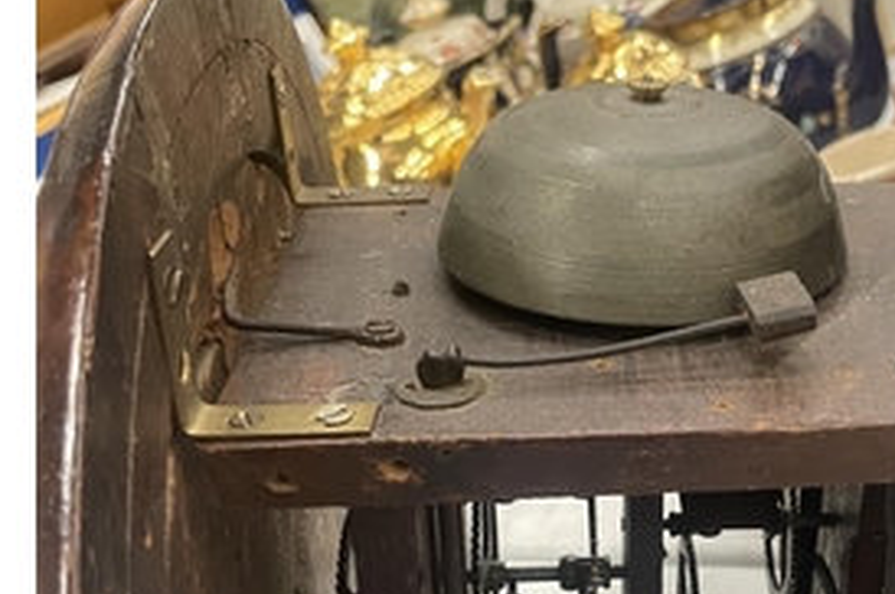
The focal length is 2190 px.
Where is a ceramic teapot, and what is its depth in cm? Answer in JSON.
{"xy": [782, 44], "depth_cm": 164.4}
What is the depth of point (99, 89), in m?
0.805
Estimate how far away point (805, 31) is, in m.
1.651
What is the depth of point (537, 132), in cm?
92.4
